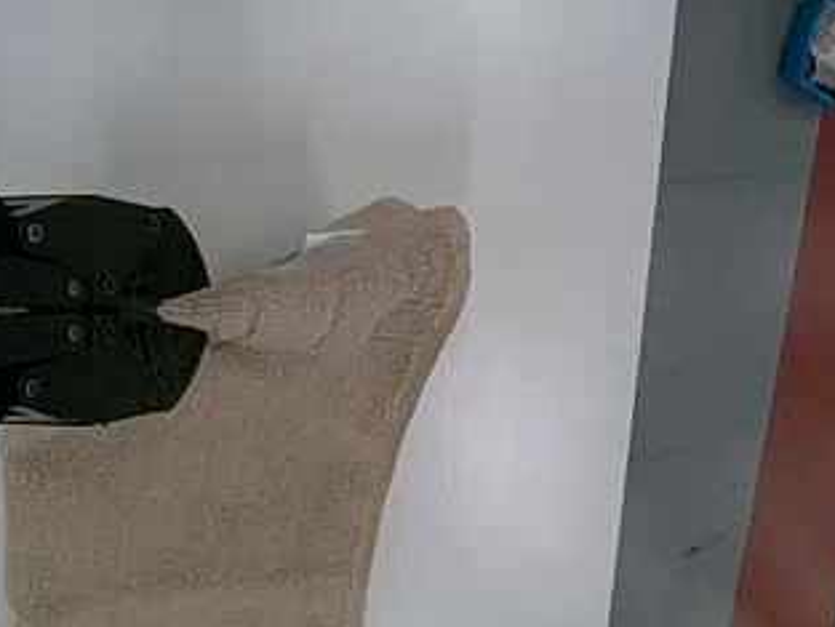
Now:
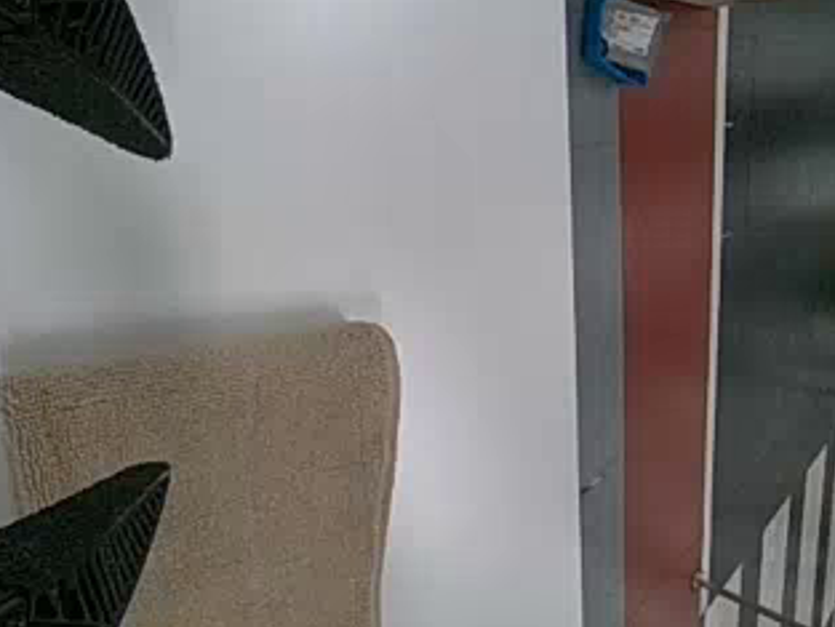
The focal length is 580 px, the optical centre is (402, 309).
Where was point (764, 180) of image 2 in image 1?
out of view
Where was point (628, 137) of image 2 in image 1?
[824, 168]
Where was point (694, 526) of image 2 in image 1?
[828, 610]
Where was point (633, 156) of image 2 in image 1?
[827, 190]
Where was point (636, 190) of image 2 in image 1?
[823, 230]
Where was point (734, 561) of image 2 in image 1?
out of view
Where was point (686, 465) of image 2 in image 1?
[830, 542]
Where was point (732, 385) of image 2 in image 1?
out of view
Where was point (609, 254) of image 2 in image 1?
[772, 301]
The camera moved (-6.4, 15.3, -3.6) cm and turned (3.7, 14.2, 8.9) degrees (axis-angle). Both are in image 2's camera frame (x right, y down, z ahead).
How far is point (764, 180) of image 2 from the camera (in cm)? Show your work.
Match in image 1: out of view, so can't triangulate
Estimated depth ≈ 308.0 cm
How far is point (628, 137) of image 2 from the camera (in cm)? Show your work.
Match in image 1: (824, 168)
Lens distortion: small
Without the rotation = (824, 168) rotated by (-3.7, -14.2, -8.9) degrees = (611, 178)
Parallax in y = 178 - 137 = 41 px
Pixels from centre = 178 - 309 = -131 px
Depth = (focal length · move down - pixels from centre · move ahead) / parallax = (580 · 15.3 - (-131) · (-3.6)) / 41 = (8874 - 471.6) / 41 = 8402.4 / 41 = 204.9 cm
